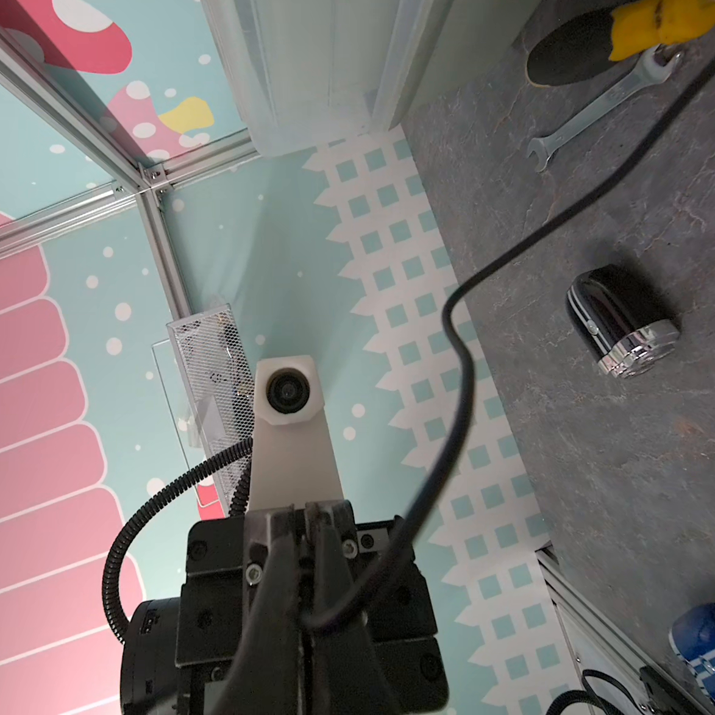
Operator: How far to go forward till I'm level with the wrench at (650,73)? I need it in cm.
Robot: Approximately 19.5 centimetres
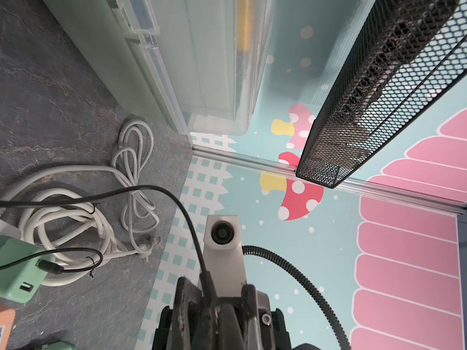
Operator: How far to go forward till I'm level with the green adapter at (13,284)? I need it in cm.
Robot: Approximately 6.4 centimetres
